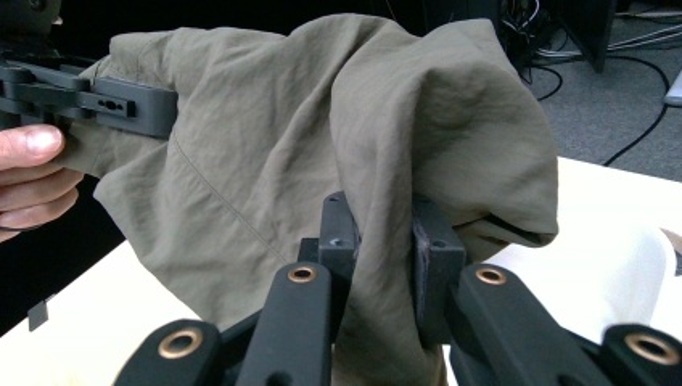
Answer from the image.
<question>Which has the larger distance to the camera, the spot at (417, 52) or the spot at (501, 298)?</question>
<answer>the spot at (417, 52)</answer>
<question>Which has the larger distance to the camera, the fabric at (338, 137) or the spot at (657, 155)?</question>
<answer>the spot at (657, 155)</answer>
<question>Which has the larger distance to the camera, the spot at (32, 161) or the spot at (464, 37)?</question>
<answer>the spot at (32, 161)</answer>
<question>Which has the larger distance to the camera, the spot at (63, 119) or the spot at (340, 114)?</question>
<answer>the spot at (63, 119)</answer>
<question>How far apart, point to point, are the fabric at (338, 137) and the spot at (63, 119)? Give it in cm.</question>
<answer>approx. 16.9 cm</answer>
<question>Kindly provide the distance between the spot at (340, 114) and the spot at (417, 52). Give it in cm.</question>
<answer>approx. 2.8 cm</answer>
